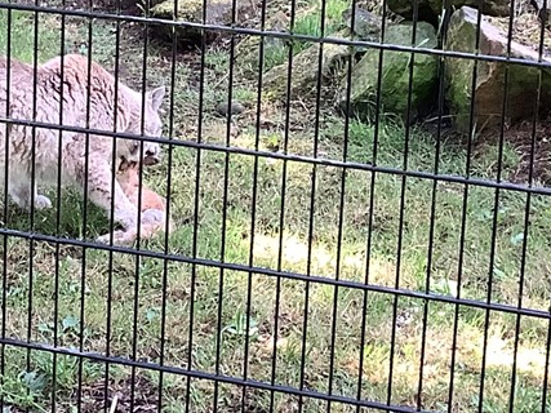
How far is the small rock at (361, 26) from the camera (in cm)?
797.7
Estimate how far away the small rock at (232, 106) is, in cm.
787.1
